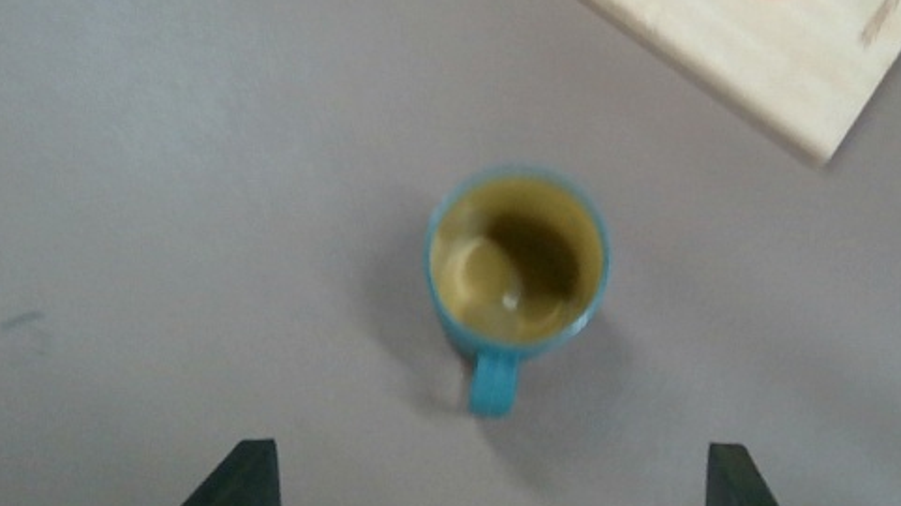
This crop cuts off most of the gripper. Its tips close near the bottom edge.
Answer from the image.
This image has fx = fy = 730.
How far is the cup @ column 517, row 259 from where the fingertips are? 24.8 cm
